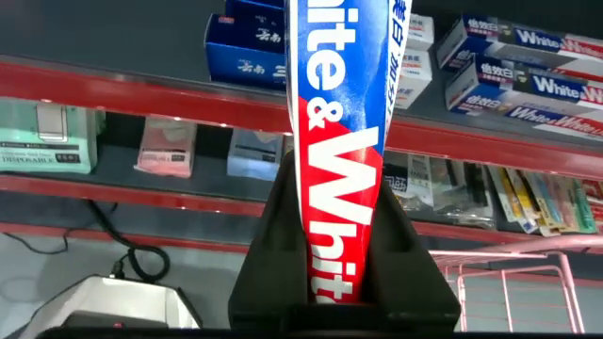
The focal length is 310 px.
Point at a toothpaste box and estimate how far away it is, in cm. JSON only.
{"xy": [501, 88], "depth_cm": 31.6}
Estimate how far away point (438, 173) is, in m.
0.742
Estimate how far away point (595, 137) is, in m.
0.385
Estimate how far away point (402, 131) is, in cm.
35.1
